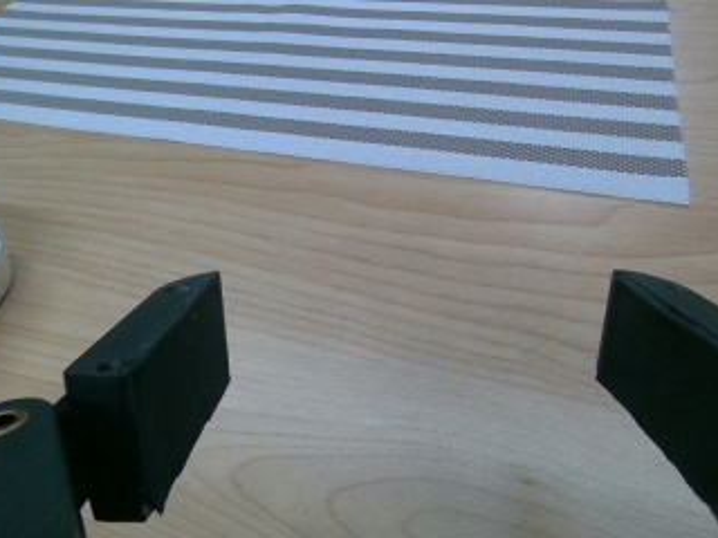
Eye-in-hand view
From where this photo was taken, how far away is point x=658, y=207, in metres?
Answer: 0.183
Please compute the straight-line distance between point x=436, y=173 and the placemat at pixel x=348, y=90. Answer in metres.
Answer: 0.078
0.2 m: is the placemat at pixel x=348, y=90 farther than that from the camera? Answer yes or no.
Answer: yes
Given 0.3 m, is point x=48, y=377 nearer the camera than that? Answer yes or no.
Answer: yes
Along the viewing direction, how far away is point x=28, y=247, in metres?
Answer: 0.212
